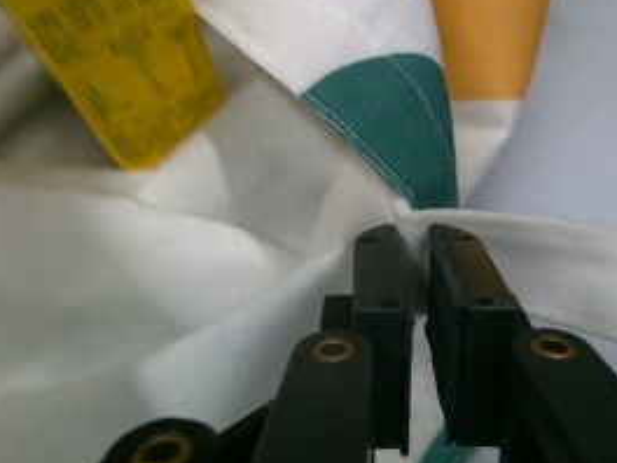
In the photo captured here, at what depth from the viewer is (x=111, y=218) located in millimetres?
137

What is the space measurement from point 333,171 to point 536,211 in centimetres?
7.5

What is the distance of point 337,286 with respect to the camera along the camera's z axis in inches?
4.54

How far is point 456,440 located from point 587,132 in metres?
0.153

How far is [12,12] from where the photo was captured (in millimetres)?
116

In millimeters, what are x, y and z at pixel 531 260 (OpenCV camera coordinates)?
(58, 8, 126)

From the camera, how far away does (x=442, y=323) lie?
82 mm

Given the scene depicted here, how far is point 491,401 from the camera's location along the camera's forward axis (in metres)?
0.074

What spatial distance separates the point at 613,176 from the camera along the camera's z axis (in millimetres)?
173

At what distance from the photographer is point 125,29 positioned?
0.437 ft

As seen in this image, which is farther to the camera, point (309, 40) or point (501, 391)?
point (309, 40)

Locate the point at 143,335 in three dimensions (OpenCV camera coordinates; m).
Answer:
(-0.042, 0.027, 0.138)

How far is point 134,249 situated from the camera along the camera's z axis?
13.4cm

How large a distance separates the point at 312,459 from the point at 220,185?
0.364 ft

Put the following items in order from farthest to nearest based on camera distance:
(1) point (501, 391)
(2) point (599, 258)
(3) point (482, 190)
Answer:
(3) point (482, 190)
(2) point (599, 258)
(1) point (501, 391)

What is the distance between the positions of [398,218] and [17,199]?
0.104m

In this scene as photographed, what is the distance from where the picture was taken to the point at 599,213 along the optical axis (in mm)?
166

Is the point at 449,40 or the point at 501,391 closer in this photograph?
the point at 501,391

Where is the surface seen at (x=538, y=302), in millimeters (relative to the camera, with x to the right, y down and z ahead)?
(64, 20, 134)

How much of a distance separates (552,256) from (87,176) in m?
0.136

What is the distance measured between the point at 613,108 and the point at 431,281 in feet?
0.482

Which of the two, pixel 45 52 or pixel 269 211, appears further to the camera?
pixel 269 211

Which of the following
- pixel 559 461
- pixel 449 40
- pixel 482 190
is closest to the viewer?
pixel 559 461
